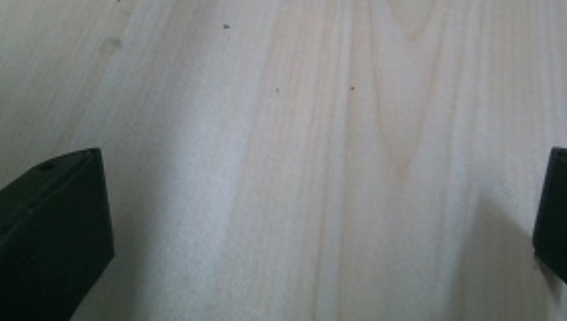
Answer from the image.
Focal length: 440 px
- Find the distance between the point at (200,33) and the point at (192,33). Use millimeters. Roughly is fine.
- 2 mm.
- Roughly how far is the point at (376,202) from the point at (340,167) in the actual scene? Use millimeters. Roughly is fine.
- 12 mm.
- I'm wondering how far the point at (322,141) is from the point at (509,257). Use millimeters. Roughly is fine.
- 49 mm.
